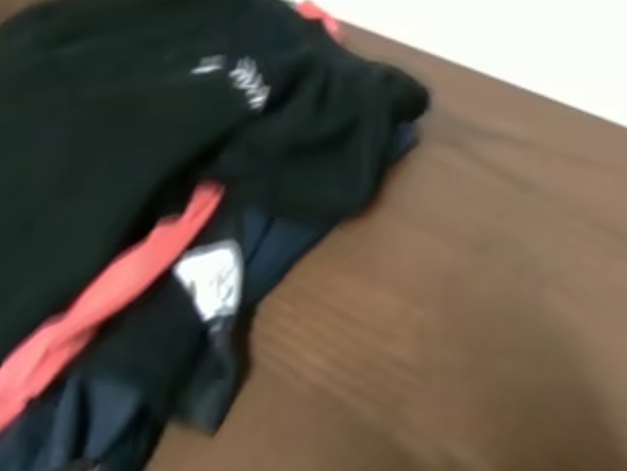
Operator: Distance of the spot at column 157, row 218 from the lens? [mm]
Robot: It's 368 mm away.
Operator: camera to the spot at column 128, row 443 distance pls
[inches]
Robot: Approximately 12.5 in.
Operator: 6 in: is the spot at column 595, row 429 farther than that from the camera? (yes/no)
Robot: yes
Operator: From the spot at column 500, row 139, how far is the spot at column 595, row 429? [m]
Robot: About 0.260 m apart.
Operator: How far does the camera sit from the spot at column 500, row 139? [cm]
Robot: 51.7 cm.
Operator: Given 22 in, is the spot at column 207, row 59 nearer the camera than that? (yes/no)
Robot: yes
